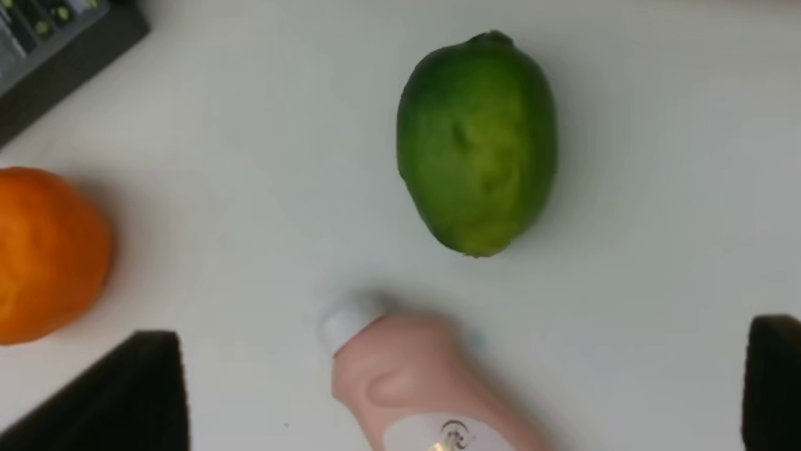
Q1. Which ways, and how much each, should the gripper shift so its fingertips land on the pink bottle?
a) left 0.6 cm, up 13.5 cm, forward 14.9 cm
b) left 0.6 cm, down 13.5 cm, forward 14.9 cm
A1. b

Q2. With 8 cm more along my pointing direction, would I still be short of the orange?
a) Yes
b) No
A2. a

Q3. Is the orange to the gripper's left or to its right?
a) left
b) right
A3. a

